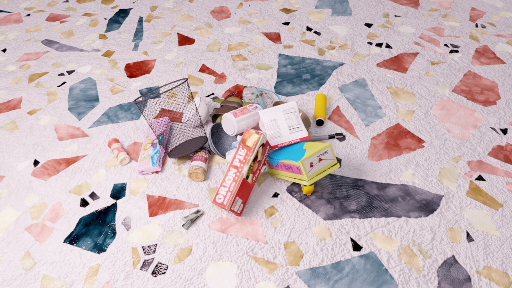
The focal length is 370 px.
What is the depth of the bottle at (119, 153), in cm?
124.1
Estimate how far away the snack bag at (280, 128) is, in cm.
115.5
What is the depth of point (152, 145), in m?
1.23
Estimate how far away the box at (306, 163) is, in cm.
109.0
